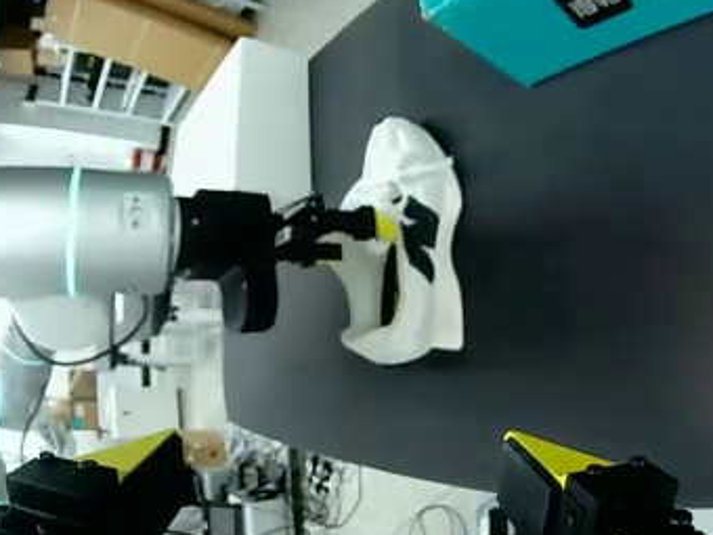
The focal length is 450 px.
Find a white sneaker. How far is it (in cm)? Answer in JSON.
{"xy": [409, 185], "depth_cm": 46.1}
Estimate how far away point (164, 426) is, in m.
3.57
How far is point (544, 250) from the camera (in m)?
0.39
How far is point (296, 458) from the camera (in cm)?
205.2
